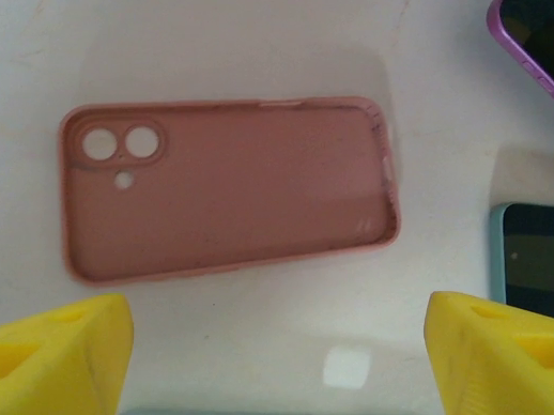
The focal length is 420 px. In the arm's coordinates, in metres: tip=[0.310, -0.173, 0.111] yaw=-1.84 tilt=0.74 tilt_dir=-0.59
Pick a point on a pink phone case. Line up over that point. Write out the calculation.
Pink phone case: at (228, 185)
Going straight down, the gripper lands at: (217, 290)
Offset right in the picture ≈ 0.004 m
Offset up in the picture ≈ 0.046 m
Picture right, in the arm's axes = (cos(yaw), sin(yaw)) = (cos(-1.84), sin(-1.84)) = (-0.266, -0.964)
Picture up, in the arm's axes = (-sin(yaw), cos(yaw)) = (0.964, -0.266)
Move = offset right × picture right + offset up × picture up = 0.004 × (-0.266, -0.964) + 0.046 × (0.964, -0.266) = (0.043, -0.016) m
Goal = tip + move = (0.310, -0.173) + (0.043, -0.016) = (0.353, -0.189) m
Length of the move = √(0.043² + (-0.016)²) = 0.046 m
Lined up before the move (within 0.02 m)? 0.046 ≥ 0.02, so no
